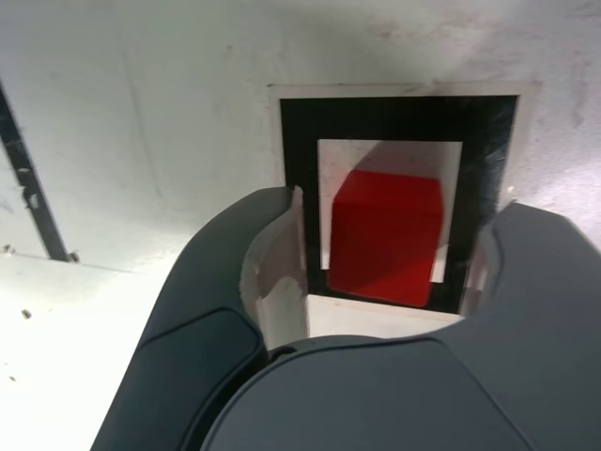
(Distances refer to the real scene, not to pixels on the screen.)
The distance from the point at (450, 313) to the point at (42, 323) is 32.5cm.
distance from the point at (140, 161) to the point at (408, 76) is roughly 14.8cm
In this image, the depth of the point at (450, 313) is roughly 18.9cm.
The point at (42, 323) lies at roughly 31.2cm from the camera.
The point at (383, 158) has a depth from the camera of 16.5cm.
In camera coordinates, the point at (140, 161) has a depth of 20.6cm.
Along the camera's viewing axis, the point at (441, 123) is 15.2cm out.
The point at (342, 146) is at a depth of 16.8cm.
